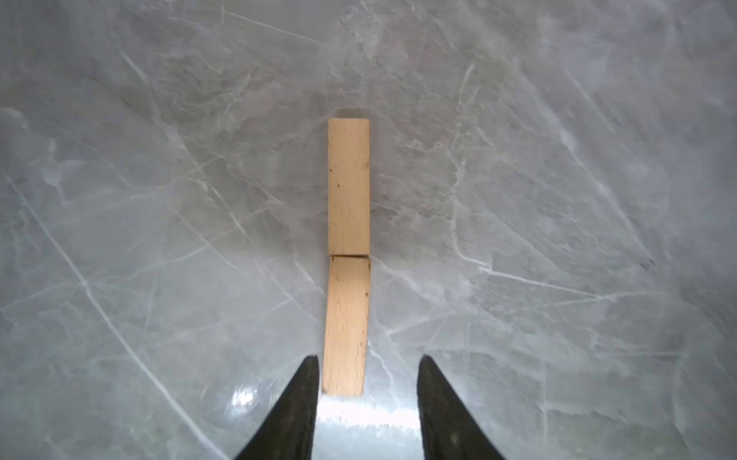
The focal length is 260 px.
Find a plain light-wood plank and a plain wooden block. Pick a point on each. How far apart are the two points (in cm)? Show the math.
Plain light-wood plank: at (349, 281), depth ~ 15.0 cm
Plain wooden block: at (349, 163), depth ~ 15.1 cm
Gap in the image plane ~ 6.4 cm
Depth gap = 15.1 - 15.0 = 0.1 cm
Total distance = sqrt(gap in the image plane**2 + depth gap**2) = sqrt(6.4**2 + 0.1**2) = 6.4 cm
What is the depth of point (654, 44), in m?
0.18
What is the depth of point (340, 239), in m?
0.15
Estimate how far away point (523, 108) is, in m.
0.17
